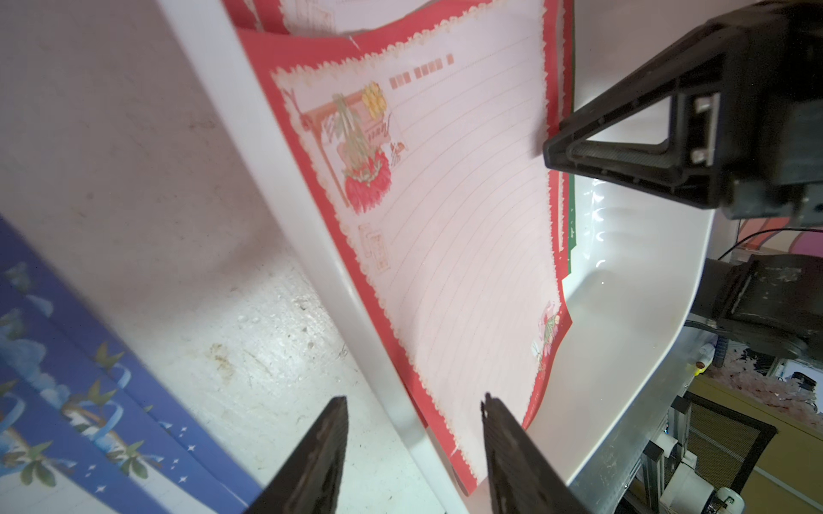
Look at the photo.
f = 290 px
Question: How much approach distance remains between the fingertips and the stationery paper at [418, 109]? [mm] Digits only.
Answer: 69

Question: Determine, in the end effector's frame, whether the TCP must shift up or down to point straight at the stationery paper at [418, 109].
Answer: up

